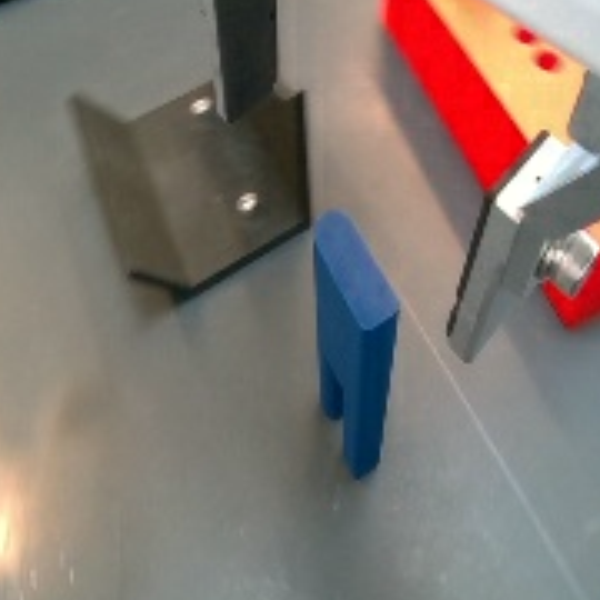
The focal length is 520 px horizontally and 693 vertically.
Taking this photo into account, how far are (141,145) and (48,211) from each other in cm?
6.6

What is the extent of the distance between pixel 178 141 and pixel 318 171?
93 mm

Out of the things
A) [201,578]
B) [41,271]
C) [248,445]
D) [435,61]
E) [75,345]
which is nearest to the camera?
[201,578]

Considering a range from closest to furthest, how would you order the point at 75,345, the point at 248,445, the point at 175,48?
the point at 248,445, the point at 75,345, the point at 175,48

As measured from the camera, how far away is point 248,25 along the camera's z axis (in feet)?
0.509

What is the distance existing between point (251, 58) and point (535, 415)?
7.38 inches

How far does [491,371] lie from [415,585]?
91 millimetres

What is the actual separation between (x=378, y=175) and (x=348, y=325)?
0.557ft

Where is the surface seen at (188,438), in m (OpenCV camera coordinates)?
(-0.055, 0.052, 0.261)

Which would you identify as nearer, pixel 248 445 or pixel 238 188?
pixel 248 445

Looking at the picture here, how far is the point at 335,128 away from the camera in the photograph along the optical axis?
0.349m

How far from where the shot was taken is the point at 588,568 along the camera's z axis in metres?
0.222

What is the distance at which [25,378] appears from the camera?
28.2 cm

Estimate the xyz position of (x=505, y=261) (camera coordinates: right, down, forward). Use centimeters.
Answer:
(4.2, -0.6, 10.7)

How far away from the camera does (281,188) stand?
1.046 feet

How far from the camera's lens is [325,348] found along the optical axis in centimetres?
21.4

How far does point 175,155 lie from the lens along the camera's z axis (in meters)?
0.337

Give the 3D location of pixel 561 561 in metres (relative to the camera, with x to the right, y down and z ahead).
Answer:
(0.115, 0.086, 0.224)

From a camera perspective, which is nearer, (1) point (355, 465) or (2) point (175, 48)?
(1) point (355, 465)

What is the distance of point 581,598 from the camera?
217 mm

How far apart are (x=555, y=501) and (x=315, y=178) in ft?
0.631

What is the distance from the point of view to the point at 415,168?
1.077ft

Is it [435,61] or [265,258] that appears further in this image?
[435,61]
